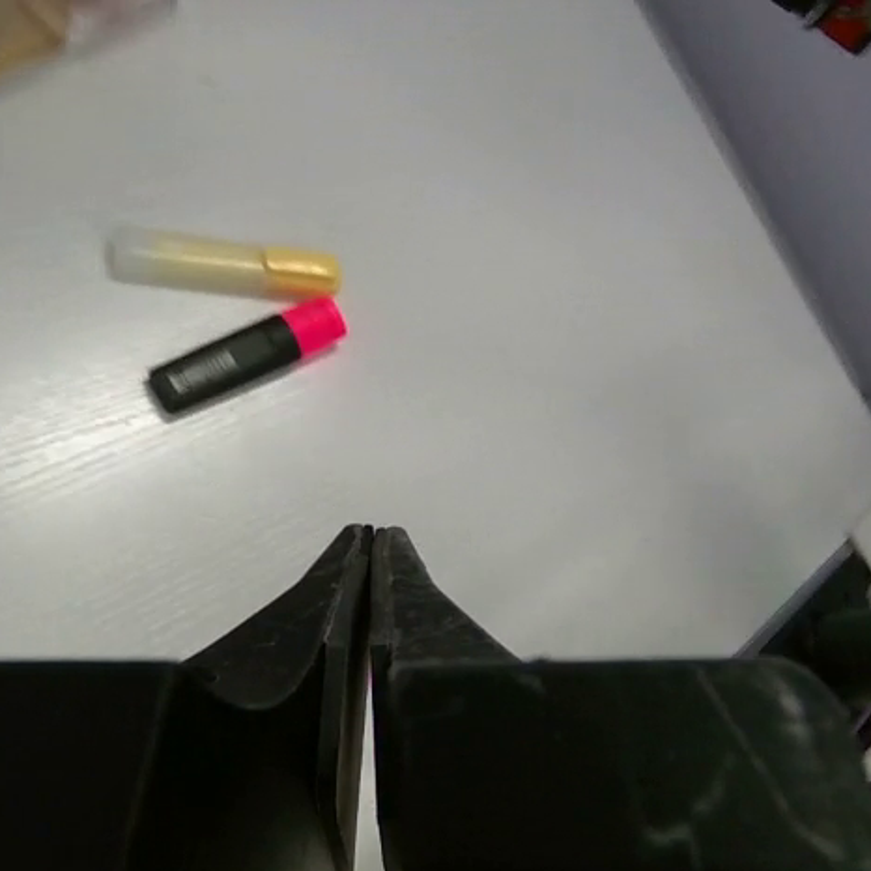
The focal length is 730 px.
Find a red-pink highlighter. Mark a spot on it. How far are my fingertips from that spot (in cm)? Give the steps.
Where the fingertips would meet: pixel (370, 538), depth ≈ 14.9 cm
Red-pink highlighter: pixel (279, 341), depth ≈ 36.4 cm
Forward = object depth − fingertip depth = 36.4 − 14.9 = 21.5 cm
Right of the fingertips ≈ -5.4 cm
Down from the fingertips ≈ -7.5 cm
Distance = √(forward² + right² + down²) = √(21.5² + (-5.4)² + (-7.5)²) = 23.4 cm
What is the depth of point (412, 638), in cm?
8.6
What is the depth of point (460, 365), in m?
0.436
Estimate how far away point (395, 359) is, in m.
0.414
